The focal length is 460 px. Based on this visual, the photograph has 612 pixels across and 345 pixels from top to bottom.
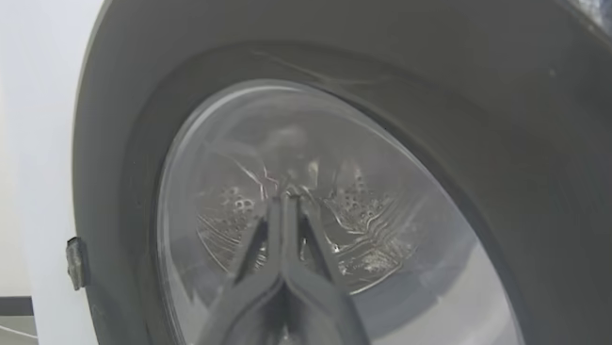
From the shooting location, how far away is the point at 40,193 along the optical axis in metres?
0.428

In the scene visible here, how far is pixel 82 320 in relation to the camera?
469 mm

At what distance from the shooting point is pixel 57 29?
395mm

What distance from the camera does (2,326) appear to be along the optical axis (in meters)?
1.049

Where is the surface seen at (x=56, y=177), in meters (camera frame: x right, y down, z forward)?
(-0.231, 0.005, 0.424)

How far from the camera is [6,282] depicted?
1.067 metres

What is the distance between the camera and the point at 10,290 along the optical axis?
1075 mm

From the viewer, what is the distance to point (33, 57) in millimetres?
398

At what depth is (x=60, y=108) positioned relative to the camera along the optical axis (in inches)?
16.13

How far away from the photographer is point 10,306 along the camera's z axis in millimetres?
1084
